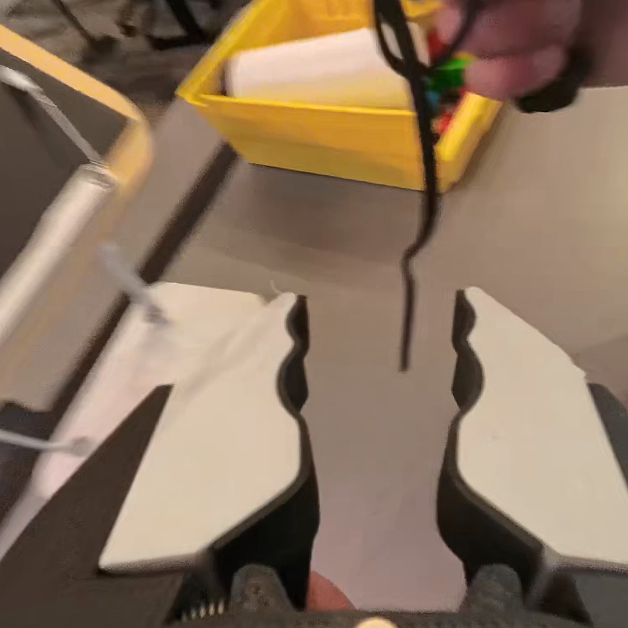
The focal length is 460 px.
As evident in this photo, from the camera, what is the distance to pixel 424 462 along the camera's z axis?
312mm

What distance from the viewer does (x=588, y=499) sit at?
2.43 inches

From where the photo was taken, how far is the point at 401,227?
42.8cm

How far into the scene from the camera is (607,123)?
38.4cm

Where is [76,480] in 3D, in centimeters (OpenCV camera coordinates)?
(-3.6, 2.7, 7.8)

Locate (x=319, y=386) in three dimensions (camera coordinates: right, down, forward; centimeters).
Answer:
(1.1, 6.2, 38.2)

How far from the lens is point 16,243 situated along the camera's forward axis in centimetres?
31.4

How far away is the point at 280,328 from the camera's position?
0.110m

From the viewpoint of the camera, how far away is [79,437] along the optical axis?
45.7 cm

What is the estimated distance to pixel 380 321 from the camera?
38.7cm

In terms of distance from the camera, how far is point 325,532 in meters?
0.318
